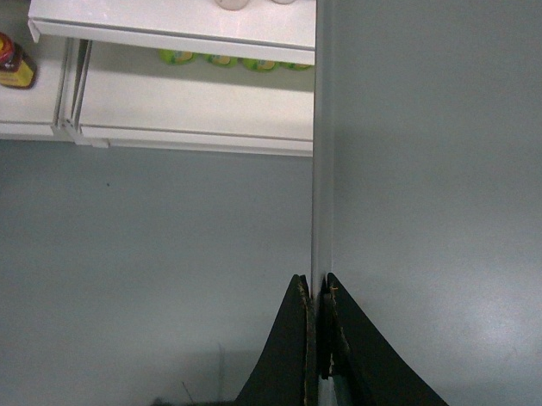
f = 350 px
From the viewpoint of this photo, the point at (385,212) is 11.1cm away.
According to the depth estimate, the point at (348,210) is 10.9cm from the camera.
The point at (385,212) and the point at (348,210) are 1.2cm apart.
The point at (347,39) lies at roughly 12.2cm from the camera.
